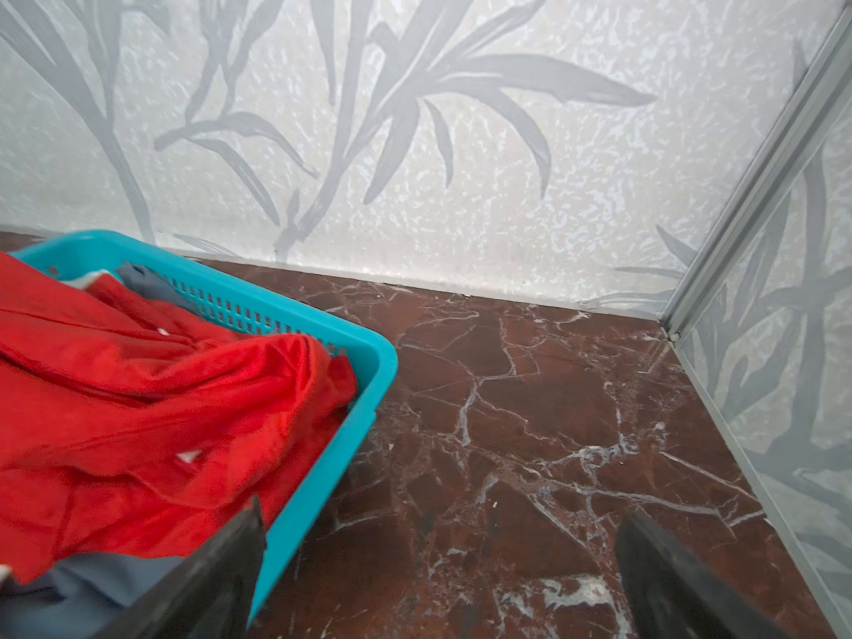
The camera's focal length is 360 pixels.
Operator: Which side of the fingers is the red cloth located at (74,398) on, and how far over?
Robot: The off-center distance of the red cloth located at (74,398) from the gripper centerline is 16.2 centimeters to the left.
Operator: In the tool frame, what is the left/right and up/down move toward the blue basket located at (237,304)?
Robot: The sideways and vertical offset from the gripper's axis to the blue basket located at (237,304) is 17.3 centimeters to the left and 4.4 centimeters down.
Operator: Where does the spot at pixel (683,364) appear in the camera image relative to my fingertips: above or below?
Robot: The spot at pixel (683,364) appears above the fingertips in the camera image.
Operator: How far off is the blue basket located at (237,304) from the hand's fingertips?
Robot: From the end effector fingertips to the blue basket located at (237,304) it is 29.2 centimeters.
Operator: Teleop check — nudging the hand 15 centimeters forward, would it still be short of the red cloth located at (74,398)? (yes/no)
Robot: No.
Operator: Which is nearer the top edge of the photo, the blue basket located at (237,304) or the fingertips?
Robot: The blue basket located at (237,304) is closer to the top edge than the fingertips.
